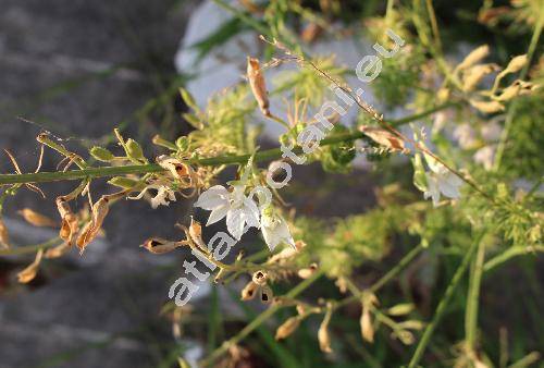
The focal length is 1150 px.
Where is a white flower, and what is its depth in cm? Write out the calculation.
Position in the image: (230, 208)
Endpoints: (201, 194), (258, 223)
Size in pixels = sqrt((258 - 201)^2 + (223 - 194)^2) = 64 px
Physical size ≈ 1.6 cm
Distance = focal length * physical size / size in pixels = 1150 * 1.6 / 64 = 28.8 cm
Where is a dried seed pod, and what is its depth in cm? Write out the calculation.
Position in the image: (258, 85)
Endpoints: (249, 57), (267, 115)
Size in pixels = sqrt((267 - 249)^2 + (115 - 57)^2) = 61 px
Physical size ≈ 1.6 cm
Distance = focal length * physical size / size in pixels = 1150 * 1.6 / 61 = 30.2 cm
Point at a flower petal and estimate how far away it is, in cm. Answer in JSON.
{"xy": [212, 198], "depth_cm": 29.4}
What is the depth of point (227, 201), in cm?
29.6
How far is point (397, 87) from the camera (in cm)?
40.4
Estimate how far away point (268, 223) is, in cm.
30.0
